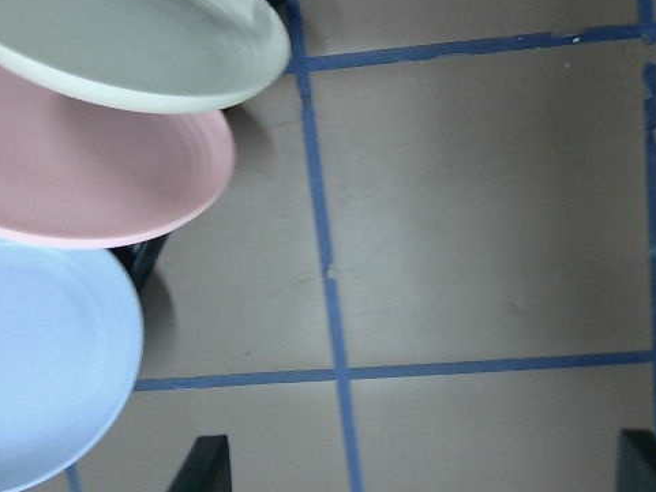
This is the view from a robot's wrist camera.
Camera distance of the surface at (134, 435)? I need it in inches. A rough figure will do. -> Estimated at 22 in.
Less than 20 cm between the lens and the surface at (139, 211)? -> no
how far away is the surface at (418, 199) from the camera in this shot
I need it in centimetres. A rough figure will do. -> Approximately 46 cm.
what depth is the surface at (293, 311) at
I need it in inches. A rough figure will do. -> The camera is 20 in from the surface at (293, 311).
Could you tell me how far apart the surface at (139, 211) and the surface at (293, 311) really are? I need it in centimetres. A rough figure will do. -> About 17 cm.
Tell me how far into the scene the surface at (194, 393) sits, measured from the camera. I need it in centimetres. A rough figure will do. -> Maybe 53 cm.
